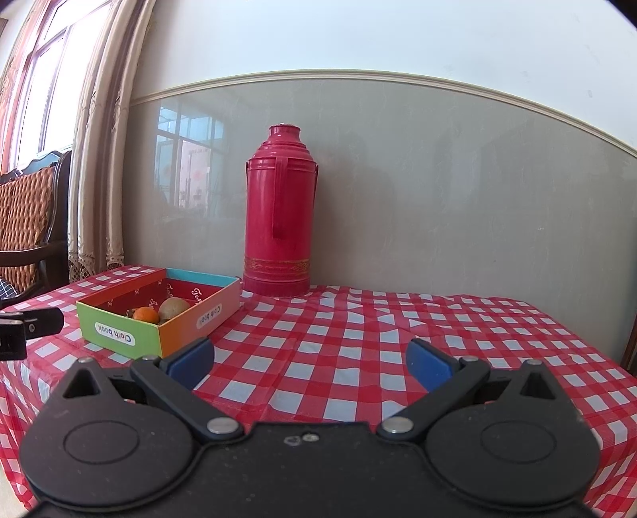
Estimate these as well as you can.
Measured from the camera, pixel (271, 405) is 27 cm away.
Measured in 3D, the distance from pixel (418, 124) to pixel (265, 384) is 65 cm.
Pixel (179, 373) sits 9 cm from the camera.
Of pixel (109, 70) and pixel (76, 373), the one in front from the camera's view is pixel (76, 373).
